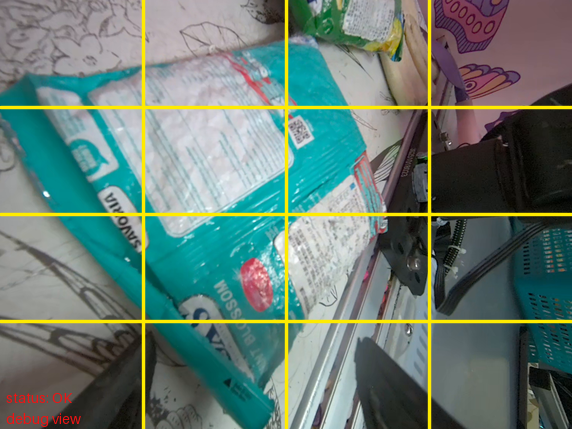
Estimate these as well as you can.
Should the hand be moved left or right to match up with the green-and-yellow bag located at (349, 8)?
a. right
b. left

a. right

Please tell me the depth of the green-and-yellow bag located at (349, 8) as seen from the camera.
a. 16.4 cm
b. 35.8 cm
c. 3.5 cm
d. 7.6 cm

a. 16.4 cm

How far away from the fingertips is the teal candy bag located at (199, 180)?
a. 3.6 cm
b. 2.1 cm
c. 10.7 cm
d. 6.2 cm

d. 6.2 cm

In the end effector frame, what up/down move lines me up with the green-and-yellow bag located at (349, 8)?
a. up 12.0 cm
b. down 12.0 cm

a. up 12.0 cm

